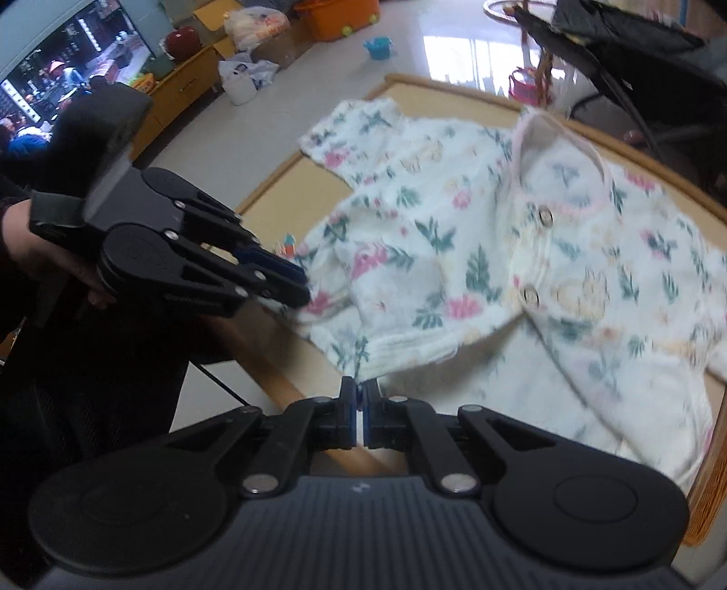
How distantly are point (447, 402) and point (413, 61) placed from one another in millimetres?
1655

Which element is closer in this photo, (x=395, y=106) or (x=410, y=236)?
(x=410, y=236)

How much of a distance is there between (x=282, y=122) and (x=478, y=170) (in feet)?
4.22

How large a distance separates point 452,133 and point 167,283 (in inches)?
11.39

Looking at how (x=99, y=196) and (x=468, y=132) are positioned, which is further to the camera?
(x=468, y=132)

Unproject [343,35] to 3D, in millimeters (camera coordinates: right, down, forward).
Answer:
(-105, -1703, 1618)

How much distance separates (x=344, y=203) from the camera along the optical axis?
264 mm

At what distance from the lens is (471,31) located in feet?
4.46

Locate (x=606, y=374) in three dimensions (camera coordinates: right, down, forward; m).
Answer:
(0.158, 0.044, 0.172)

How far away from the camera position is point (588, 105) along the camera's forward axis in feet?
2.82

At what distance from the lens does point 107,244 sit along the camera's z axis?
129mm

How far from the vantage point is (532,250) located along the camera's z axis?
0.22 metres

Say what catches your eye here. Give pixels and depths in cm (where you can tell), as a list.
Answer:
- television (68, 76)
- shirt (522, 253): 22.4 cm

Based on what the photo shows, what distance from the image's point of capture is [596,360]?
0.589 ft

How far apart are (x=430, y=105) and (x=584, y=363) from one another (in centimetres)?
32.1

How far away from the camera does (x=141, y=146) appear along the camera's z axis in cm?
136.3

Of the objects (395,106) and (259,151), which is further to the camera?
(259,151)

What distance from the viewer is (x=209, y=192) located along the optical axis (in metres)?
1.18
